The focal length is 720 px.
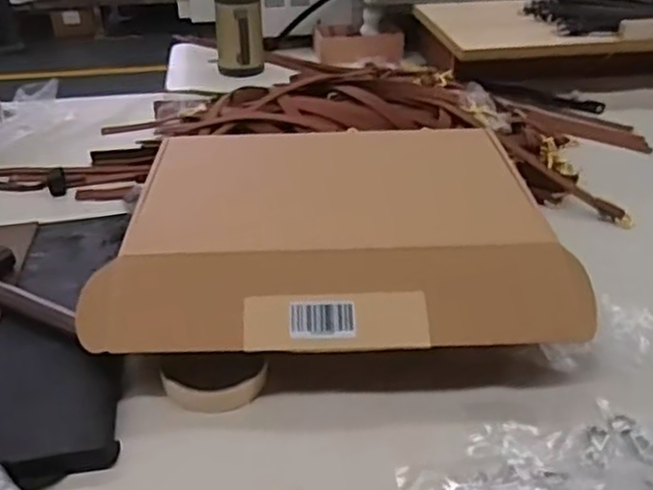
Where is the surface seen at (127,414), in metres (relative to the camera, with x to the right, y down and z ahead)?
(-0.150, 0.128, 0.540)

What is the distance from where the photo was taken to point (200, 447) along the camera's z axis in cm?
52.3

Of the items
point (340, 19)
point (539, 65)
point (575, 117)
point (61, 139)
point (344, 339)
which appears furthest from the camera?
point (340, 19)

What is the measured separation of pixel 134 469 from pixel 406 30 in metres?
1.136

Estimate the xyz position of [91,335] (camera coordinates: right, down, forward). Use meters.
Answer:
(-0.183, 0.071, 0.558)

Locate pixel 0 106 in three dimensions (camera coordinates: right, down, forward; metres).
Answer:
(-0.493, -0.209, 1.072)

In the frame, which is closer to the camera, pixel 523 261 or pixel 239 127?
pixel 523 261

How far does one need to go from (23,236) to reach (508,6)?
0.955 metres

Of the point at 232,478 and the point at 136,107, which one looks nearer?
the point at 232,478

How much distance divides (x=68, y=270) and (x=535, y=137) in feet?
1.834

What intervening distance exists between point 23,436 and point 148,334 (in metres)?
0.111

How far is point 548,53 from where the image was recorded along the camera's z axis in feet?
3.769

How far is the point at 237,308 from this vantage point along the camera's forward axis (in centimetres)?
55.9

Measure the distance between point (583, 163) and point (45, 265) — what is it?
704 mm

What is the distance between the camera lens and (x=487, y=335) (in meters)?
0.577

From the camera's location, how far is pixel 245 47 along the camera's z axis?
1269 millimetres

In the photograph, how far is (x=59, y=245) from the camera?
2.408ft

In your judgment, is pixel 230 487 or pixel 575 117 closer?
pixel 230 487

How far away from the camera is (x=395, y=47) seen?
4.523 ft

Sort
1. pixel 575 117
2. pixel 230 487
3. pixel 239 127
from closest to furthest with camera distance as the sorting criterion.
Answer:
pixel 230 487
pixel 239 127
pixel 575 117

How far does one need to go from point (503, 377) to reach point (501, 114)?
0.420 metres

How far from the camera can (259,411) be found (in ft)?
1.807

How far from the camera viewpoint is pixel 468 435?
522 millimetres
